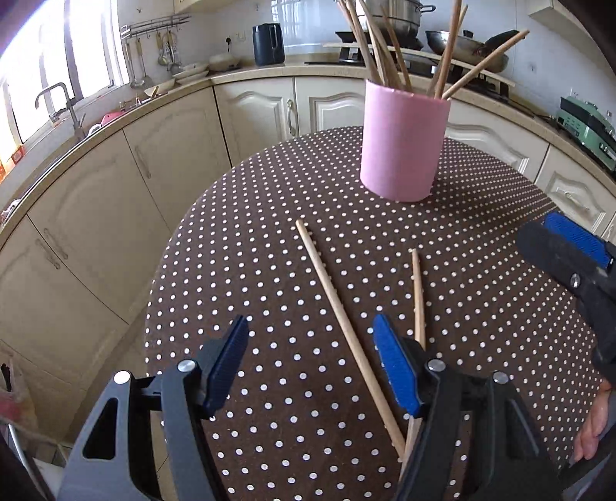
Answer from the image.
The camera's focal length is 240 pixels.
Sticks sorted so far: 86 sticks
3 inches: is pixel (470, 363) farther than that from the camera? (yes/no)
yes
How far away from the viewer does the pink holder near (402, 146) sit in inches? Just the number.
7.0
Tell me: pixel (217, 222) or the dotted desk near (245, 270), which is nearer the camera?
dotted desk near (245, 270)
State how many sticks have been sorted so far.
86 sticks
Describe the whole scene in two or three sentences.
A round-edged table with a dark dotted covering stands in a kitchen, with two thin wooden sticks lying on it and a pink container of sticks towards the back. Black gripper fingers with blue pads reach in from the bottom and right edges. Behind the table are cream cabinets, a counter with cookware and a dark kettle, and a sink by a bright window.
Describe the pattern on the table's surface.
It has small white dots on a dark brown background.
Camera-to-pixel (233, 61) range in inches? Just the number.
39.4
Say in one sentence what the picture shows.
A gripper with blue-padded fingers is held over a brown, white-dotted table in a kitchen, with two wooden sticks lying on it and a pink container holding more sticks.
